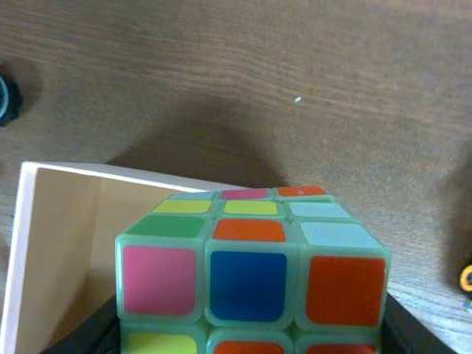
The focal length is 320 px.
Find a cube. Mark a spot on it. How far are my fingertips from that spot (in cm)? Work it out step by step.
Where the fingertips would meet: at (237, 293), depth ≈ 9.5 cm
Cube: at (251, 244), depth ≈ 6.6 cm
Ahead = object depth − fingertip depth = 6.6 − 9.5 = -2.9 cm
Right of the fingertips ≈ 0.3 cm
Down from the fingertips ≈ -2.1 cm
Distance = √(ahead² + right² + down²) = √((-2.9)² + 0.3² + (-2.1)²) = 3.6 cm
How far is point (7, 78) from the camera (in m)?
0.311
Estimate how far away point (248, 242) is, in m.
0.066
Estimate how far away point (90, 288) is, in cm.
30.9
